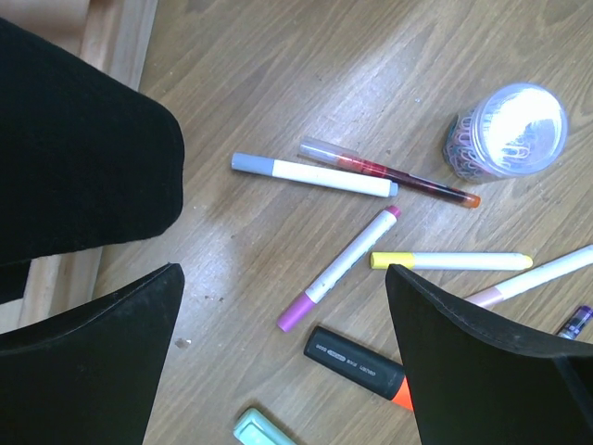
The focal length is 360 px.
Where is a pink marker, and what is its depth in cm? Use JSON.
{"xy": [387, 217], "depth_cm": 26.5}
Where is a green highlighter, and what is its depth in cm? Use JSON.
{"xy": [254, 430], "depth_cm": 25.5}
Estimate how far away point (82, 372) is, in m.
0.08
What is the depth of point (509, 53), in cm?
28.0
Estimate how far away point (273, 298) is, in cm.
27.3
